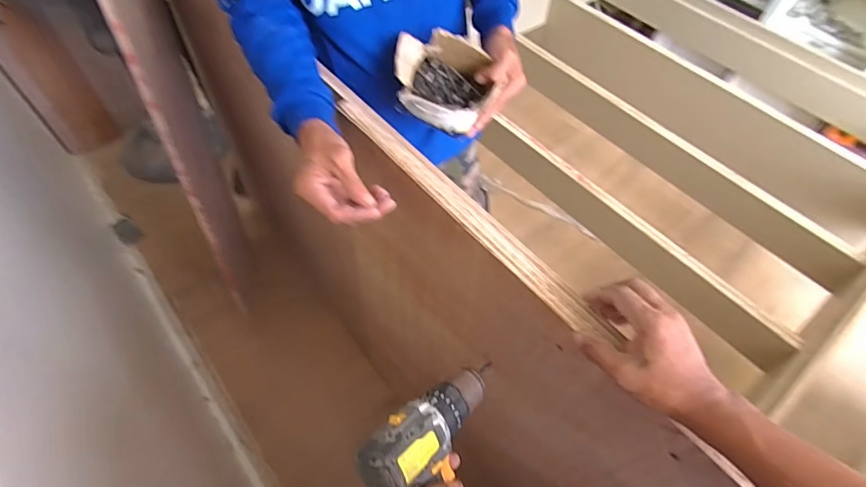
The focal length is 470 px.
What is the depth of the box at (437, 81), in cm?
73.9
